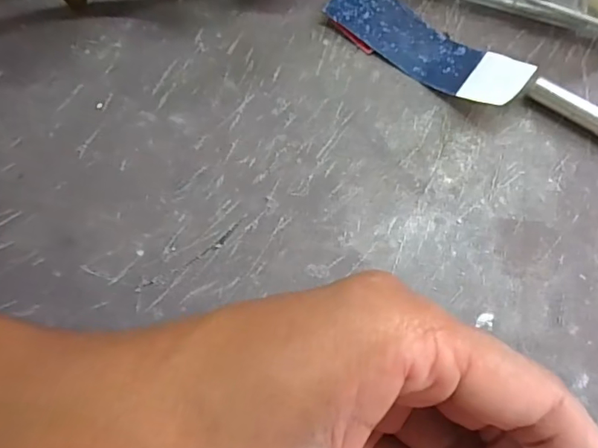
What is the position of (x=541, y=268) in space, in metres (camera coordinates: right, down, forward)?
(0.082, 0.015, 0.157)

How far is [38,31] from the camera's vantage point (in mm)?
188

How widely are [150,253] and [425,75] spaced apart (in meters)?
0.117

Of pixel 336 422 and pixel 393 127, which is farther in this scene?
pixel 393 127

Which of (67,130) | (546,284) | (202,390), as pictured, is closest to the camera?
(202,390)

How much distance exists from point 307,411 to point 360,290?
0.027 metres

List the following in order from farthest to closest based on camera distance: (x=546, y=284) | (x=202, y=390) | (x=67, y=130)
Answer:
(x=67, y=130) > (x=546, y=284) > (x=202, y=390)

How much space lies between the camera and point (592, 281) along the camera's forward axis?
0.155 m

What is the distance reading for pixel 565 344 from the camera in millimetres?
150

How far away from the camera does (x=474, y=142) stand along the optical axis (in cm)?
16.9

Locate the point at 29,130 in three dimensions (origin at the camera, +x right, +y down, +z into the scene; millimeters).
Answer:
(-97, -33, 177)

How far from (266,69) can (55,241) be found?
96 mm

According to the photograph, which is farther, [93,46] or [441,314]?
[93,46]

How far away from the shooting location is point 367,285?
102 mm

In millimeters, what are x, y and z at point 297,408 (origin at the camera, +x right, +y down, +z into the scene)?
(0, 35, 88)

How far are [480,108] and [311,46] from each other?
66mm

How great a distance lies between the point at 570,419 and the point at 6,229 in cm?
18.0

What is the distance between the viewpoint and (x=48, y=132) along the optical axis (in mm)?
176

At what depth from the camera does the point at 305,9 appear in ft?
0.608

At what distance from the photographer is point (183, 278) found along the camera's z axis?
162 millimetres

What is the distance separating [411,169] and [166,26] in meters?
0.107

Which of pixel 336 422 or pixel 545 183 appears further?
pixel 545 183

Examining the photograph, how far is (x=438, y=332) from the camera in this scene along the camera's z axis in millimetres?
98
